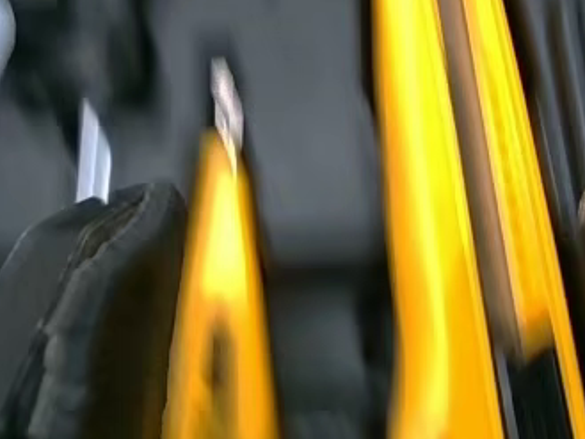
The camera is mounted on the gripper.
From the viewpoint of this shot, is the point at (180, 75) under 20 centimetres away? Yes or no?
yes
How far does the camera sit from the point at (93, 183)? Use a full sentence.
The camera sees the point at (93, 183) at a depth of 13.2 centimetres.
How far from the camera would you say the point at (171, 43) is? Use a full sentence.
The point at (171, 43) has a depth from the camera of 14.2 centimetres.
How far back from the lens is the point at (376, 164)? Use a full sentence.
The distance from the camera to the point at (376, 164) comes out to 12.3 centimetres.
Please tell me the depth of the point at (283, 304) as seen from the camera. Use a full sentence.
The point at (283, 304) is at a depth of 11.8 centimetres.
